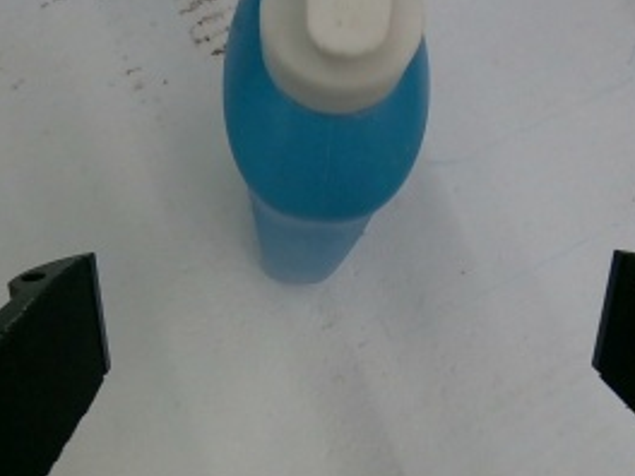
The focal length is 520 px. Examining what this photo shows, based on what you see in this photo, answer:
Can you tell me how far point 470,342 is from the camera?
0.29m

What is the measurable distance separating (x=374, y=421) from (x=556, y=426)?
99 millimetres

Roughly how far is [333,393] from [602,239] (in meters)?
0.18

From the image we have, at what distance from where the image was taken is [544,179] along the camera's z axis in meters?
0.31

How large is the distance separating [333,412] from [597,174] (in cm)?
20.4

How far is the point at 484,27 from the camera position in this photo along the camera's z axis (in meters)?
0.32

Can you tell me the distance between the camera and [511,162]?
12.08 inches

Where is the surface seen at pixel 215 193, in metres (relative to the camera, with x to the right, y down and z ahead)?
(-0.057, -0.025, 0.287)

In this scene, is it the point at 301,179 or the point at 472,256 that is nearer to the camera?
the point at 301,179

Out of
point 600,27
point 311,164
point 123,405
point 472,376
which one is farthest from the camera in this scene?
point 600,27

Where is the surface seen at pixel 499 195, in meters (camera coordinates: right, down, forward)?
(0.103, -0.024, 0.303)

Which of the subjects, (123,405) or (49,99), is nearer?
(123,405)

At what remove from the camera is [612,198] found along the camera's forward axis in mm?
309

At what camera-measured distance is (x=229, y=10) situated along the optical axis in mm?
306

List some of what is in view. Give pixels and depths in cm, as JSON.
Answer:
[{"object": "bottle", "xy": [325, 106], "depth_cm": 10.2}]

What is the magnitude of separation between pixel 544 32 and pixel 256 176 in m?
0.27

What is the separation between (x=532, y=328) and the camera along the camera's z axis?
292 mm

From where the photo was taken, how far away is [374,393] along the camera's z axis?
0.911 ft
